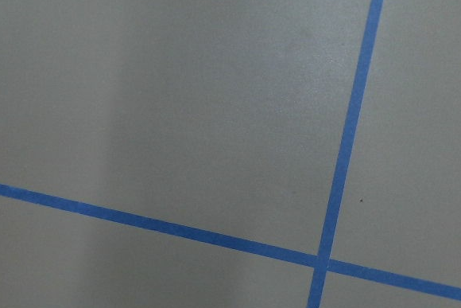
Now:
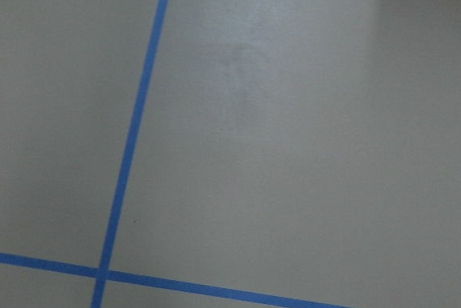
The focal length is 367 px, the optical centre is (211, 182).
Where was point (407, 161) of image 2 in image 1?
out of view
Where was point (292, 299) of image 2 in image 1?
out of view
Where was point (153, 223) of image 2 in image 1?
[385, 202]
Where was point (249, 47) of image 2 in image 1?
out of view
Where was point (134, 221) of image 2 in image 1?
[362, 200]
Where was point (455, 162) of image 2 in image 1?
out of view
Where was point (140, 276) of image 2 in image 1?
[369, 268]
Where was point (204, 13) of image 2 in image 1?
out of view
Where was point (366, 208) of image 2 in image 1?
out of view
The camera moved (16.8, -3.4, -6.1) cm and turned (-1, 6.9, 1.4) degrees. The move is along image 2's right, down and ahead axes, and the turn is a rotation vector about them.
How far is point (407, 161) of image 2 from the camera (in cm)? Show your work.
In image 1: out of view, so can't triangulate
Depth ≈ 40.4 cm
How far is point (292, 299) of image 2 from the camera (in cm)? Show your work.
In image 1: out of view, so can't triangulate
Depth ≈ 38.8 cm
